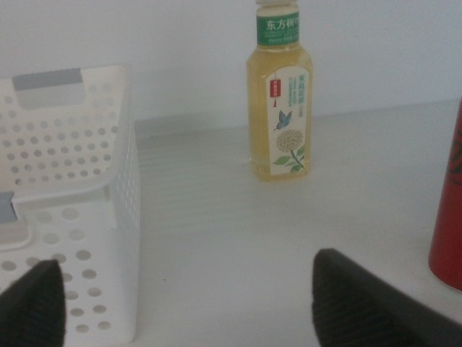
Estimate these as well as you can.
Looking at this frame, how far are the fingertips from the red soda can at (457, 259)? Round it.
28 cm
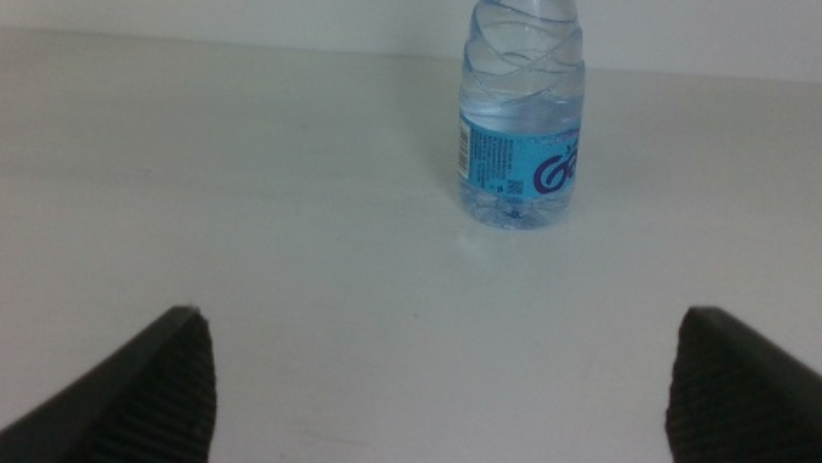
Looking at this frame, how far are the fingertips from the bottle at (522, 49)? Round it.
28 cm
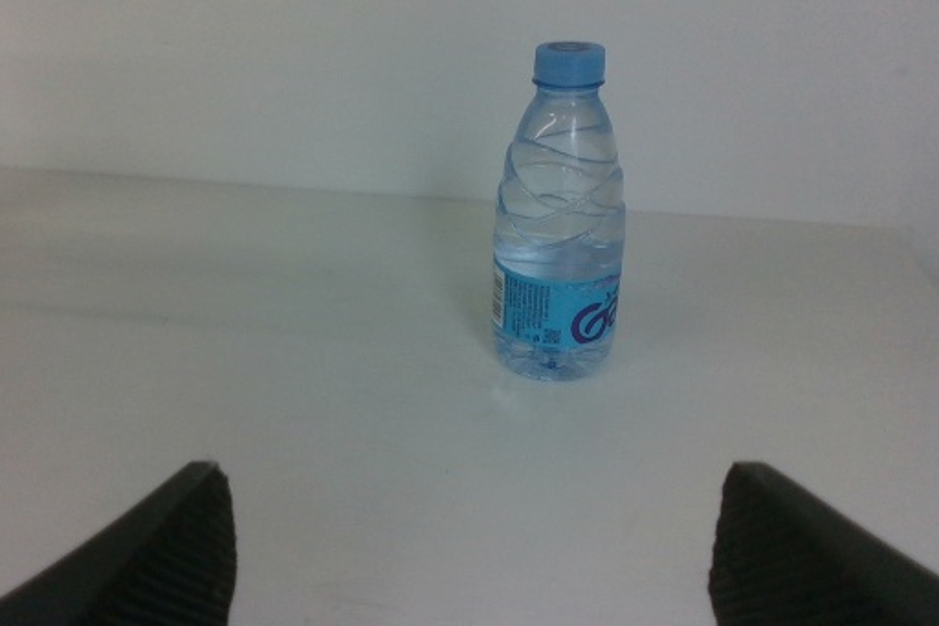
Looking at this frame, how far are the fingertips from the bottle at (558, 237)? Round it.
28 cm
